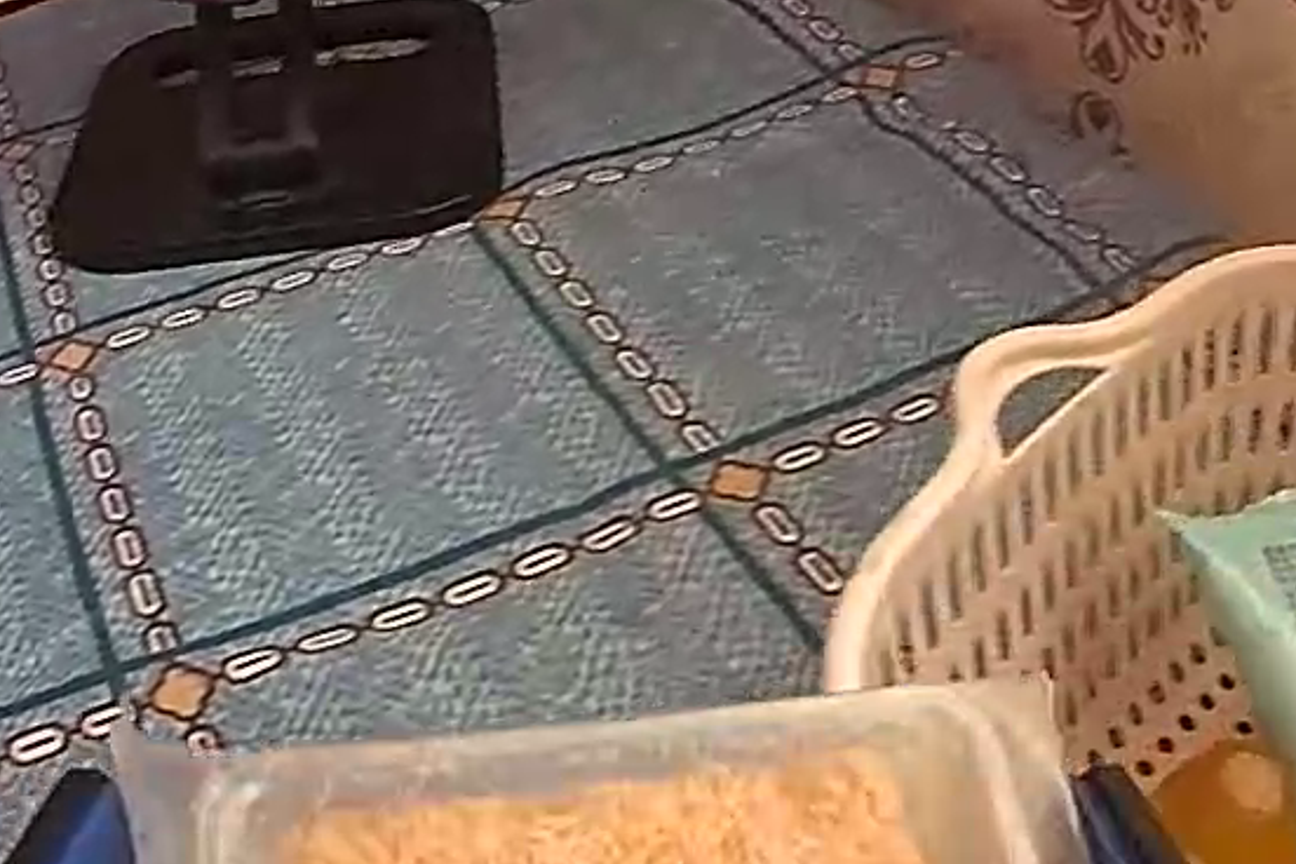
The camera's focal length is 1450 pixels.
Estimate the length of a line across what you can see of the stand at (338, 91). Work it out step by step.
Actual span ≈ 13.8 cm
Edge pixels: (81, 126), (496, 71)
Apparent span = √((496 - 81)² + (126 - 71)²) = 419 px
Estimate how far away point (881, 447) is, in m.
0.32
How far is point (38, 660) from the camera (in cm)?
28.6
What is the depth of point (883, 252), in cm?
37.2
